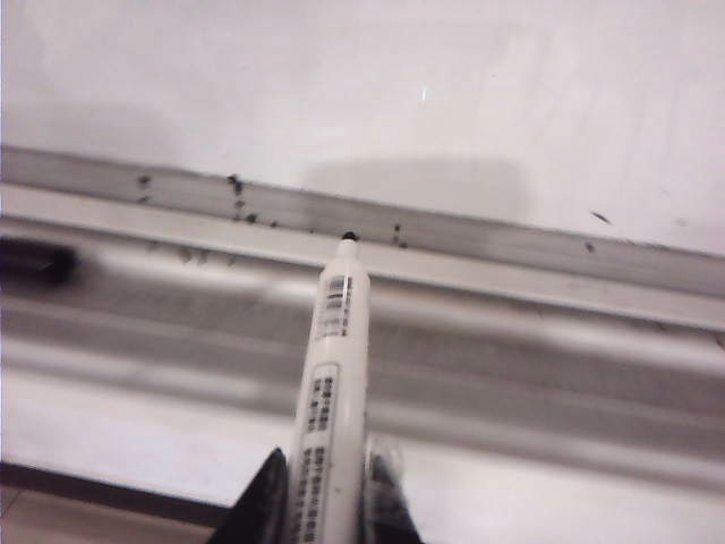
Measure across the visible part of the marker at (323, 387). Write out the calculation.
Actual span ≈ 1.4 cm
Edges: (300, 386), (364, 391)
Span in pixels = √((364 - 300)² + (391 - 386)²) = 64 px
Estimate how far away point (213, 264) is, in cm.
20.7
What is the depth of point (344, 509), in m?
0.09
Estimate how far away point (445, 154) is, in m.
0.18
